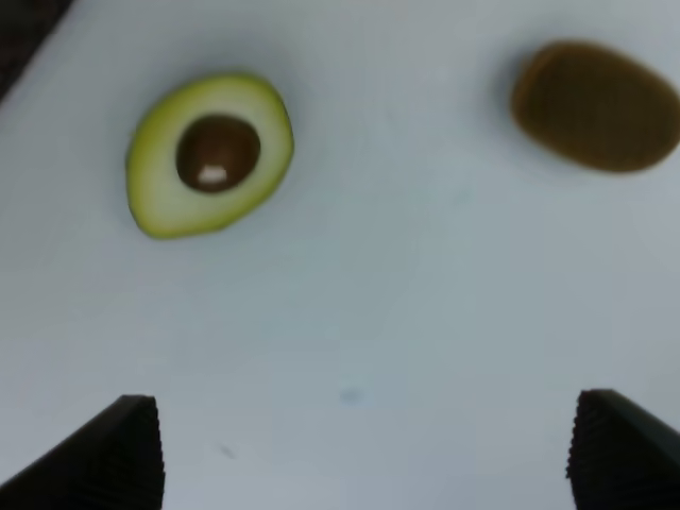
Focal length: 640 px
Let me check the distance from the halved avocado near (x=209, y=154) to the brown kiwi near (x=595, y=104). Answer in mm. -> 176
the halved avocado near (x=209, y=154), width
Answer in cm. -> 7.4
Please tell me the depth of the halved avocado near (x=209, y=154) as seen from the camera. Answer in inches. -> 10.8
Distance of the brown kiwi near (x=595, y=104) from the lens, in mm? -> 298
